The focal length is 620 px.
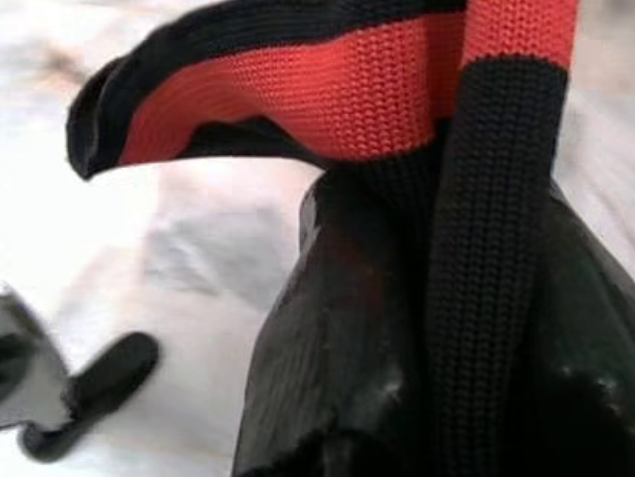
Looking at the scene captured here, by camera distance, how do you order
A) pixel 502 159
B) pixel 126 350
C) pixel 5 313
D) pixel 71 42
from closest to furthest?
pixel 502 159
pixel 5 313
pixel 126 350
pixel 71 42

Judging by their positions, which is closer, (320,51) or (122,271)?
(320,51)

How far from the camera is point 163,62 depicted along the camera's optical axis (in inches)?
3.47

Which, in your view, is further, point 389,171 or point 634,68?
point 634,68

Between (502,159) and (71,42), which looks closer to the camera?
(502,159)

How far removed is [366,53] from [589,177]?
0.919 meters

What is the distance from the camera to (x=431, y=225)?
0.220 feet

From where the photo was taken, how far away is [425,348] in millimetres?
59

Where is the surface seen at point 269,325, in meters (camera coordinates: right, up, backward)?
(-0.005, -0.008, -0.062)

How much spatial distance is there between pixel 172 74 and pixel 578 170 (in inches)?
35.76

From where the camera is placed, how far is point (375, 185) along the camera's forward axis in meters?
0.069

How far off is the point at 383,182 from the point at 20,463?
85.9cm

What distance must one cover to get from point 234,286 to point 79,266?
22.0 cm

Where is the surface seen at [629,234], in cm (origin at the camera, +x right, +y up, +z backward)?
(44.8, 0.5, -86.2)

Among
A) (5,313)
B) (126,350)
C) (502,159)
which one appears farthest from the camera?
(126,350)

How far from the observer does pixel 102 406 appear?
2.519ft

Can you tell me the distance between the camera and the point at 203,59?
0.082 meters

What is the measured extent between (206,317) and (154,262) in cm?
11.3

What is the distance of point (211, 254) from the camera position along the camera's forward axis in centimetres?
88.7

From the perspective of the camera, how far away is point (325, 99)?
68mm

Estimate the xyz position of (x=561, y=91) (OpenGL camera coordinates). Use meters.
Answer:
(0.024, 0.014, -0.058)

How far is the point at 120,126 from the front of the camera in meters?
0.100
